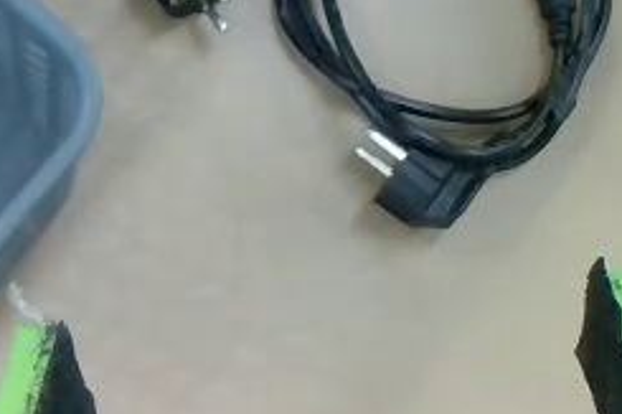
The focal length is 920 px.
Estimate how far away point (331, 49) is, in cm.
39.9
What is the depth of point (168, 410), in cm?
35.5
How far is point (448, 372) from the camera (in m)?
0.387
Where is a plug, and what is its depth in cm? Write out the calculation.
Location: (430, 189)
Edges: (399, 218), (425, 152)
Apparent span = sqrt((425 - 399)**2 + (218 - 152)**2) = 71 px
Actual span ~ 2.9 cm
Depth = focal length * actual span / apparent span = 920 * 2.9 / 71 = 37.6 cm
